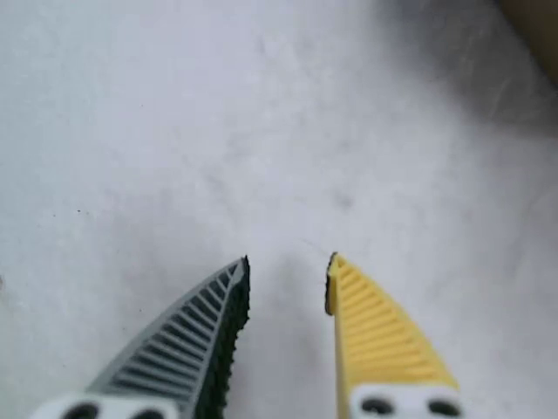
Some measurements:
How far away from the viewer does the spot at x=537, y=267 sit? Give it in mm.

151 mm.

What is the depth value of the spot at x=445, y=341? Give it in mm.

157 mm.

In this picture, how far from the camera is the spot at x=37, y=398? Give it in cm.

22.7 cm.

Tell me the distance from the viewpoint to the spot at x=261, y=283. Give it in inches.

7.6 in.

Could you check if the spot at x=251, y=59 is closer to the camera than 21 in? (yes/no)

Yes.

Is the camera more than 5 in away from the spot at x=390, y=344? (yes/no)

No.

